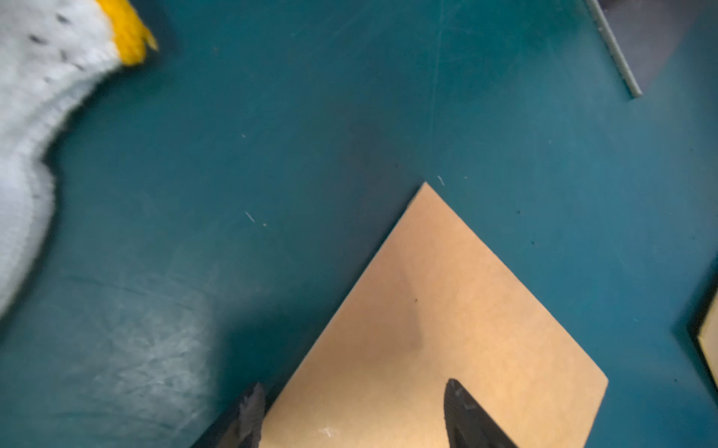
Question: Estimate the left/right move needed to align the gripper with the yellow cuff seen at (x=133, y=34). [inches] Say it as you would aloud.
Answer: Three inches to the left.

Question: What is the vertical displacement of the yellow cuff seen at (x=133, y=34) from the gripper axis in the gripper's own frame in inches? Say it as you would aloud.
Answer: Four inches up.

